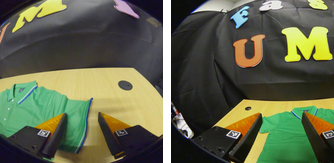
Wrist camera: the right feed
> In the actual world, the tabletop @ (277, 106) is how far from the surface at (296, 140)?
~0.341 m.
> The surface at (296, 140) and the tabletop @ (277, 106): how much farther off is the second one?
~0.332 m.
> Based on this photo, what's the distance between the green shirt @ (287, 133) and the surface at (290, 22)?
~0.806 m.
> Pick the nearer of the surface at (306, 75) and the green shirt @ (287, 133).
The green shirt @ (287, 133).
> what is distance between the surface at (239, 81) and the surface at (320, 44)
~0.738 m.
> How far is the surface at (306, 75) away from the surface at (288, 126)?
~0.386 m.
> Tell me the distance from the viewpoint to the surface at (320, 44).
~0.352 m.
